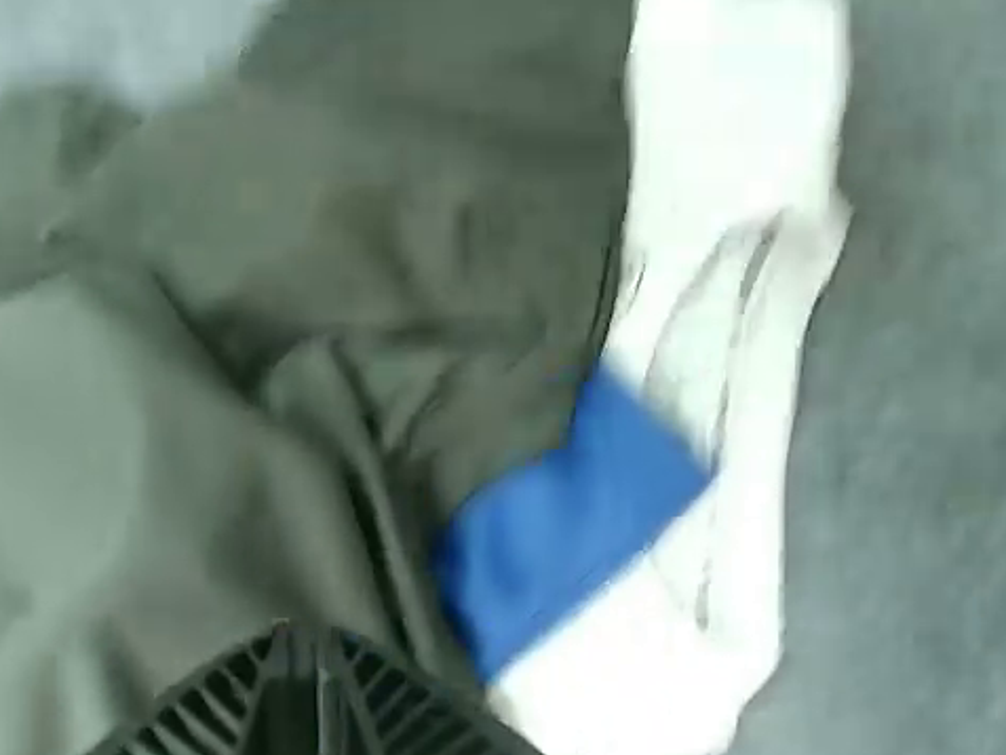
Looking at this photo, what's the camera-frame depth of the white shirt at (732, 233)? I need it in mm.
254 mm

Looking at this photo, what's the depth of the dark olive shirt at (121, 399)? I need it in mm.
233 mm

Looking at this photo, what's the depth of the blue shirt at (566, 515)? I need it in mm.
255 mm

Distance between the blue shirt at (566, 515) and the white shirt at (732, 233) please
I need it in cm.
8.7 cm

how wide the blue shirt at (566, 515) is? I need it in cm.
4.0 cm

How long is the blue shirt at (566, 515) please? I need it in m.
0.078 m

